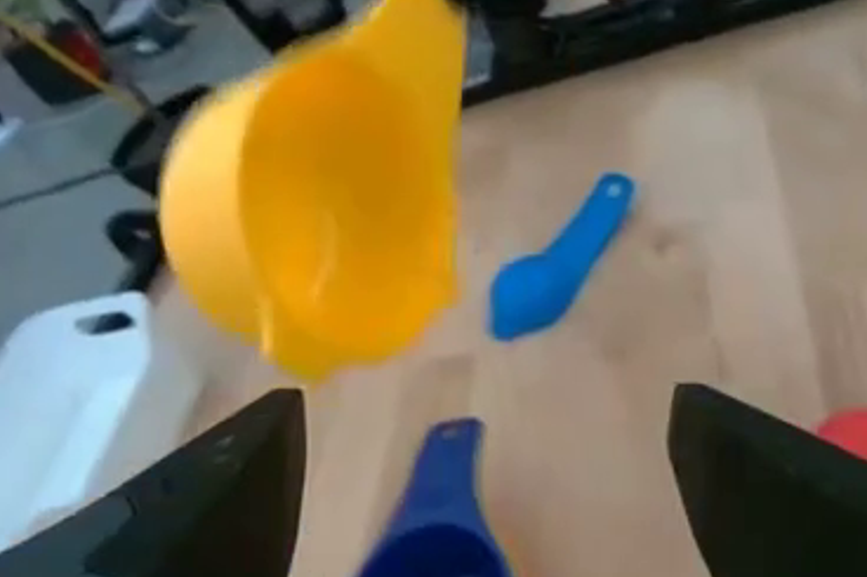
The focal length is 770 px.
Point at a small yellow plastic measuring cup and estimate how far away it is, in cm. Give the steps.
Pixel: (307, 208)
Endpoints: (266, 67), (454, 276)
Size in the image = √((454 - 266)² + (276 - 67)²) = 281 px
Actual size ≈ 6.8 cm
Depth = focal length · actual size / size in the image = 770 · 6.8 / 281 = 18.6 cm
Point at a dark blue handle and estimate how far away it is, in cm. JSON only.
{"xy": [578, 246], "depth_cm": 48.3}
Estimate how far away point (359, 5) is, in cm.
29.8
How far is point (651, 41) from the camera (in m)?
0.61
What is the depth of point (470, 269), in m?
0.53
